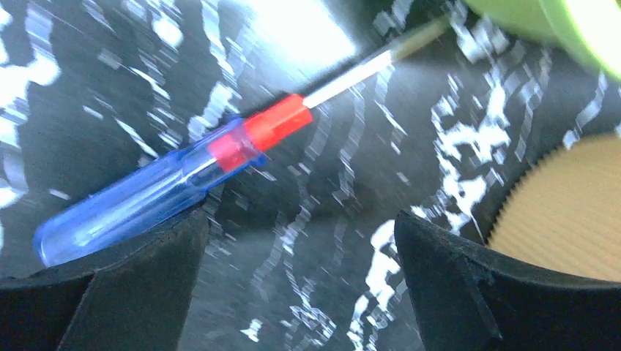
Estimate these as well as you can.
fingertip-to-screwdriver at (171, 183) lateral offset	5.2 centimetres to the left.
